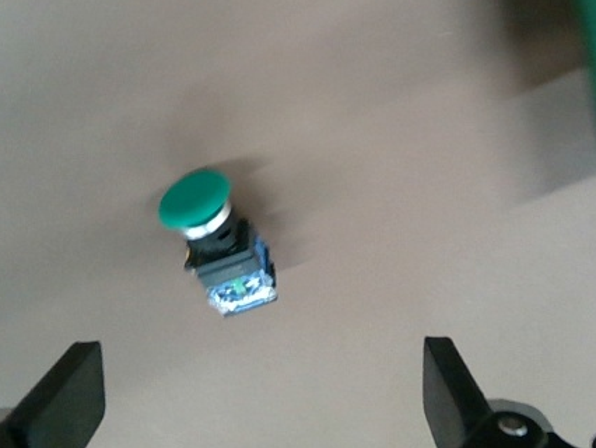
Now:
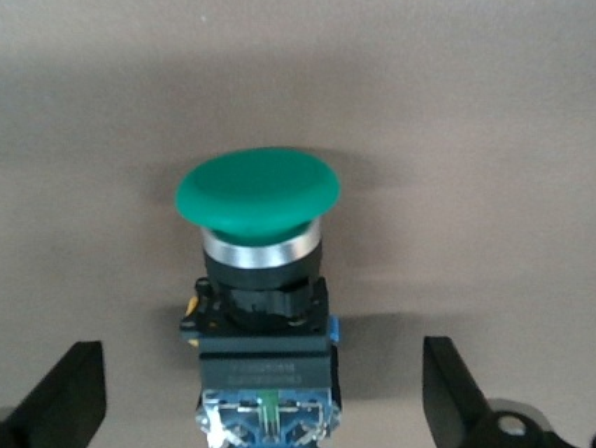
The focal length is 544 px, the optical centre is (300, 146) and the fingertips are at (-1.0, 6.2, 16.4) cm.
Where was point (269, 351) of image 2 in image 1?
[226, 264]
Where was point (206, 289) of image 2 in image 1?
[190, 249]
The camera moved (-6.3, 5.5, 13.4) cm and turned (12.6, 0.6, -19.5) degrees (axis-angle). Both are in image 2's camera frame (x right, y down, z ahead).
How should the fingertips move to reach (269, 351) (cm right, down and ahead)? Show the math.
In image 1: (226, 264)
Lens distortion: small
With the camera's turn undone = (226, 264) rotated by (-12.6, -0.6, 19.5) degrees = (156, 360)
Disparity in x = 156 - 269 = -113 px
Pixels from centre = 156 - 300 = -144 px
Depth = (focal length × move right - pixels from centre × move ahead) / disparity = (544 × (-6.3) - (-144) × 13.4) / (-113) = (-3427.2 - (-1929.6)) / (-113) = -1497.6 / (-113) = 13.3 cm
Right of the camera = (x - centre x) × depth / focal length = (269 - 300) × 13.3 / 544 = -0.8 cm
Down from the camera = (y - centre y) × depth / focal length = (351 - 146) × 13.3 / 544 = 5.0 cm
Offset = (right, down, depth) - fingertips = (-0.8, 5.0, 13.3) - (-1.0, 6.2, 16.4) = (0.2, -1.2, -3.1) cm
Would the fingertips close on that exact spot? maybe
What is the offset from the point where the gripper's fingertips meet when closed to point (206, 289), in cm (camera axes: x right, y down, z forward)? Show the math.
In image 1: (190, 249)
Lens distortion: small
With the camera's turn undone = (190, 249) rotated by (-12.6, -0.6, 19.5) degrees = (126, 330)
Disparity in x = 126 - 206 = -80 px
Pixels from centre = 126 - 300 = -174 px
Depth = (focal length × move right - pixels from centre × move ahead) / disparity = (544 × (-6.3) - (-174) × 13.4) / (-80) = (-3427.2 - (-2331.6)) / (-80) = -1095.6 / (-80) = 13.7 cm
Right of the camera = (x - centre x) × depth / focal length = (206 - 300) × 13.7 / 544 = -2.4 cm
Down from the camera = (y - centre y) × depth / focal length = (289 - 146) × 13.7 / 544 = 3.6 cm
Offset = (right, down, depth) - fingertips = (-2.4, 3.6, 13.7) - (-1.0, 6.2, 16.4) = (-1.4, -2.6, -2.7) cm
Would the fingertips close on that exact spot? no
